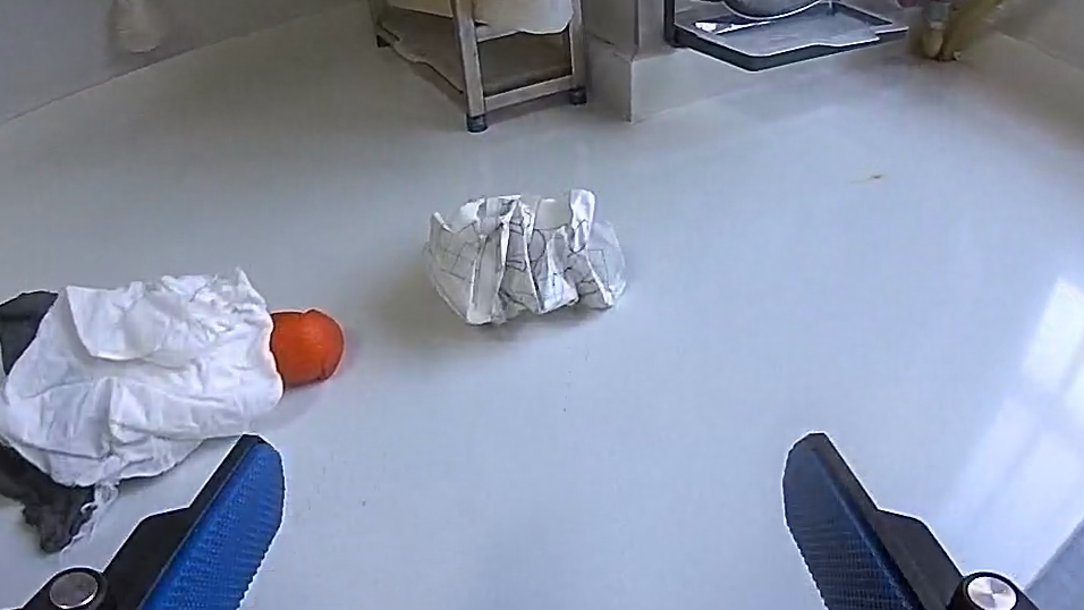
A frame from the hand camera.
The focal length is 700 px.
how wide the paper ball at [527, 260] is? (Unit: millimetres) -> 45
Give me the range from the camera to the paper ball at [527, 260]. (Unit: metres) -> 0.254
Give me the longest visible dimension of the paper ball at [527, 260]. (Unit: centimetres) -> 7.6
